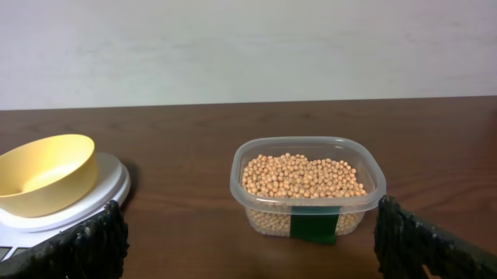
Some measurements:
The white scale at (25, 232) is out of line with the gripper, and to fix that it must be moved in the image to the right.
Side of the gripper the pale-yellow bowl at (49, 170) is on (as seen in the image): left
The vertical direction in the picture that takes the white scale at (25, 232) to the pale-yellow bowl at (49, 170) is up.
